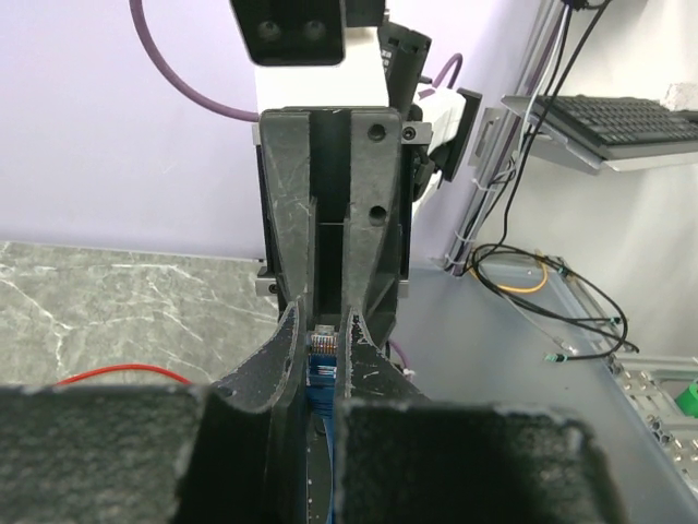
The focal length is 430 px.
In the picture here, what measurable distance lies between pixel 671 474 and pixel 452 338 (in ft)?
1.103

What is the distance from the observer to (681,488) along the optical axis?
556mm

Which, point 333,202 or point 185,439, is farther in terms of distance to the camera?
point 333,202

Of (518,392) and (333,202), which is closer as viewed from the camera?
(333,202)

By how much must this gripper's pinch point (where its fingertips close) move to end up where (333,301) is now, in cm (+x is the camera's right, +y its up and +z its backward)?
(-0.1, 0.1, -4.7)

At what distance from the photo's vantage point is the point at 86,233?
0.757m

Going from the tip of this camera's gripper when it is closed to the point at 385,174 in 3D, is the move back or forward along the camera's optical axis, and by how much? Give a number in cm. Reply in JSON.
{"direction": "forward", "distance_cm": 2.3}

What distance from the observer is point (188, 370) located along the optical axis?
1.866 ft

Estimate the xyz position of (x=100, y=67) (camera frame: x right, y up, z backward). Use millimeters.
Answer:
(-348, 278, -595)

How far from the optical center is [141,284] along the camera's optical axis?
67.9cm

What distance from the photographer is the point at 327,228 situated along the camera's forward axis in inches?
7.79

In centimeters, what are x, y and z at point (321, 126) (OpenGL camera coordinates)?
(-1.1, 5.9, -18.3)

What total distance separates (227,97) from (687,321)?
1.334m

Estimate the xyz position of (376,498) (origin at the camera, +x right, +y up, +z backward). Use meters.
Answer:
(0.002, -0.016, -0.029)

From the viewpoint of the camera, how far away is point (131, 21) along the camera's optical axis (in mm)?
564

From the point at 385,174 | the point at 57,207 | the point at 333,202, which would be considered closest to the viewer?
the point at 385,174

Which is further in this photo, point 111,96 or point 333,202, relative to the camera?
point 111,96

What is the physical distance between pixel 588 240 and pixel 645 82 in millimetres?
347

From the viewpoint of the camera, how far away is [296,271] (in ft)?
0.540

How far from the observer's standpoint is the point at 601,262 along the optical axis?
1.022 meters

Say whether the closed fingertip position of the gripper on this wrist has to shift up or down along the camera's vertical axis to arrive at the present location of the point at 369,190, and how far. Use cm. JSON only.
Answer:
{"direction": "up", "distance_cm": 4.8}

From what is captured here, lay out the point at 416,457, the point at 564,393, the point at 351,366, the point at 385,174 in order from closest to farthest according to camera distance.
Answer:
the point at 416,457 < the point at 351,366 < the point at 385,174 < the point at 564,393

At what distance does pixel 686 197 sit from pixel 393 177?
3.474 ft

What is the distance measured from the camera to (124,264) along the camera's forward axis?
70.8 centimetres

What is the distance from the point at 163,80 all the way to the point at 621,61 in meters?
0.760

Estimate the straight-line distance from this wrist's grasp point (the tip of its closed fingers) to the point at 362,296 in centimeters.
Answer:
1.7

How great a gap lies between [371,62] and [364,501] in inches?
7.48
